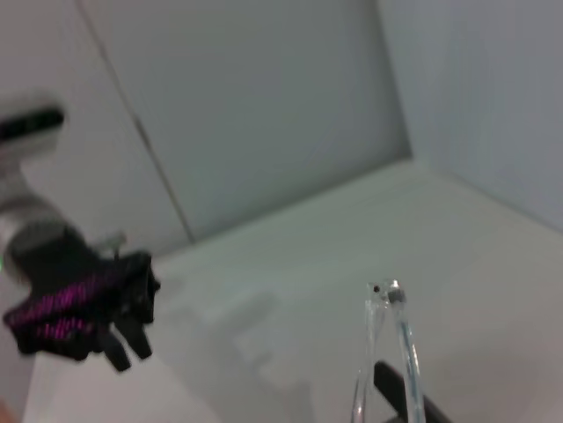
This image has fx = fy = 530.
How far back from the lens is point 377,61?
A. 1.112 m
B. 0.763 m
B.
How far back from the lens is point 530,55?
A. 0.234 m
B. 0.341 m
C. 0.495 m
C.
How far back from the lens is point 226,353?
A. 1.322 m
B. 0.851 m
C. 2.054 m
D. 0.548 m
D.
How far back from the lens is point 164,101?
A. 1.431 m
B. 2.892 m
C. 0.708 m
C.
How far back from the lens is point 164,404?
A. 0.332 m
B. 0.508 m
B.
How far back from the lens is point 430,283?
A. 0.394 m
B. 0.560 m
B.
